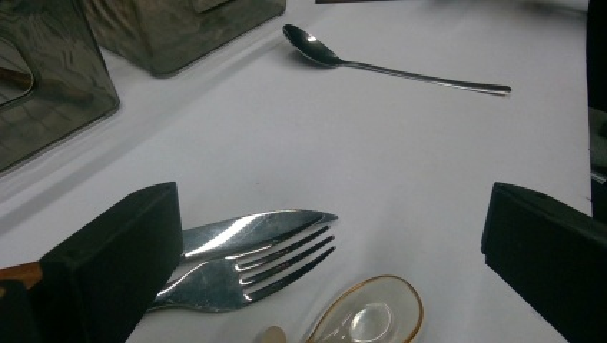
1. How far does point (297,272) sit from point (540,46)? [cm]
33.9
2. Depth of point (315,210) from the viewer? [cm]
15.7
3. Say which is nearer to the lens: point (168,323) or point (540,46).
point (168,323)
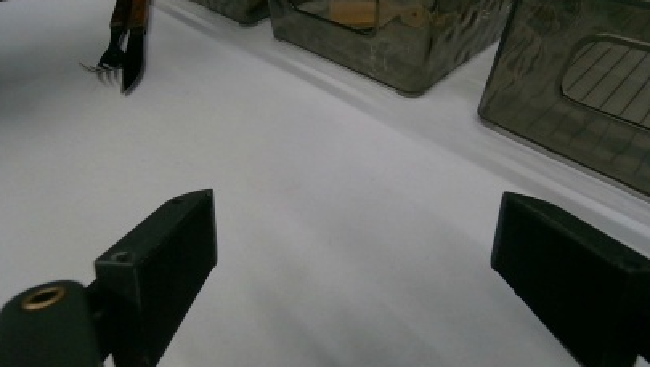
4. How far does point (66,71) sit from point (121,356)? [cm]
31.4
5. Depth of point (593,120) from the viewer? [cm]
16.1
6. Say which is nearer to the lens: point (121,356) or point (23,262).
point (121,356)
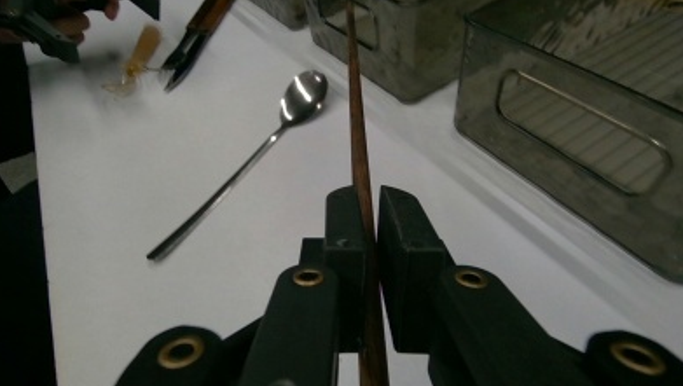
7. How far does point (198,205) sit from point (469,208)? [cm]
17.1
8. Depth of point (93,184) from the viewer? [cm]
28.3
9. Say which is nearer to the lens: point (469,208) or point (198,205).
point (469,208)
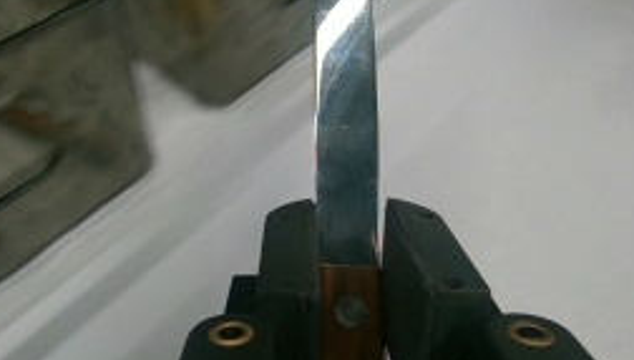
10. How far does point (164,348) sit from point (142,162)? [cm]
7.0
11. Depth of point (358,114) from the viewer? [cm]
10.5
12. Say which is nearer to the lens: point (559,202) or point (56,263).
point (56,263)
